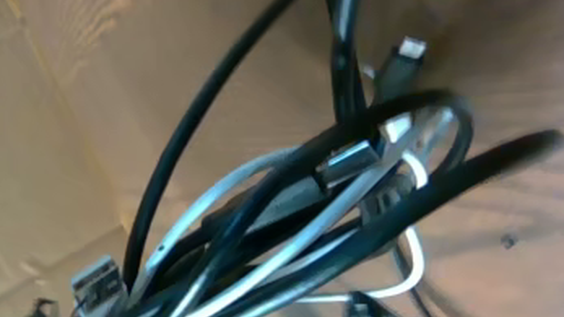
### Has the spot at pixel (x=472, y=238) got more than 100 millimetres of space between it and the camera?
Yep.

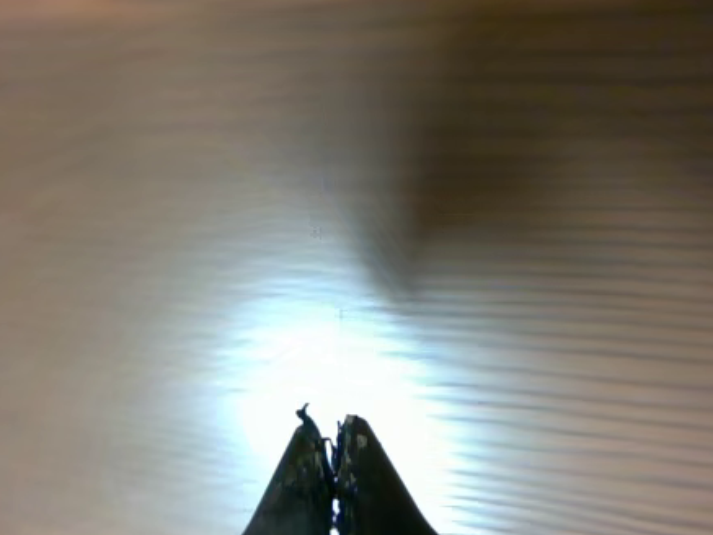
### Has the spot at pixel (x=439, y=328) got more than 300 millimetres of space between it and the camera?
Nope.

